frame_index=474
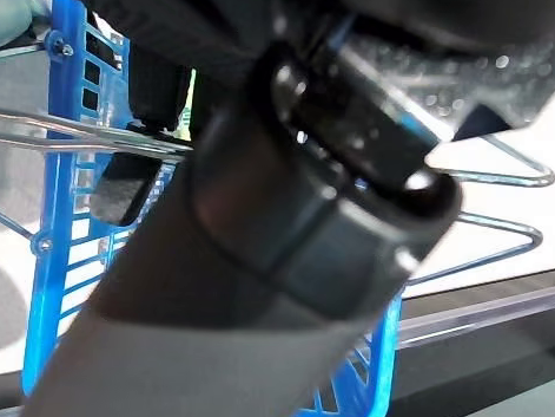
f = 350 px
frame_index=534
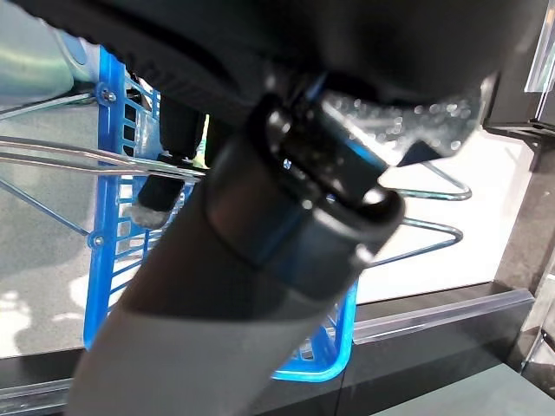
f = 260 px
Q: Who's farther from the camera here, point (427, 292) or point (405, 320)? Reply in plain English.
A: Point (427, 292) is more distant.
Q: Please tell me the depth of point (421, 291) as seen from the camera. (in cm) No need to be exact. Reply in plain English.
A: About 89 cm.
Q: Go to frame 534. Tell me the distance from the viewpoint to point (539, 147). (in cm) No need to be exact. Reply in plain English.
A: It's 91 cm away.
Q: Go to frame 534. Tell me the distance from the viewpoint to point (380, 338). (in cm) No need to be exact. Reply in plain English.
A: Close to 67 cm.
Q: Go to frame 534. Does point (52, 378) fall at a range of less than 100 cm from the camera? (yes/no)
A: Yes
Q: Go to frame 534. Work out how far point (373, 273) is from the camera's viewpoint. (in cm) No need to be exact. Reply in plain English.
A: It's about 78 cm away.
